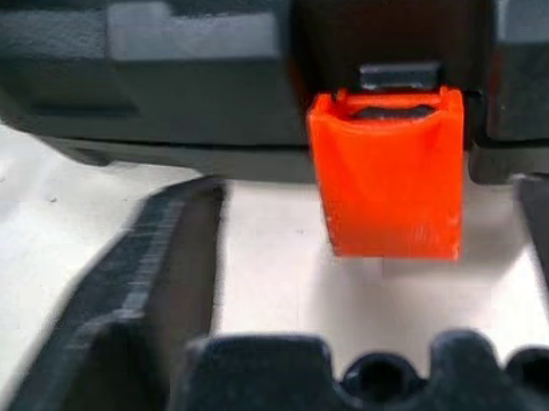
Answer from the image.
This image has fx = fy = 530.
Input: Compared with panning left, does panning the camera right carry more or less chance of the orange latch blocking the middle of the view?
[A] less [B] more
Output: [B] more
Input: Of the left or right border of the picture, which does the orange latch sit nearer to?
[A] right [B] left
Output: [A] right
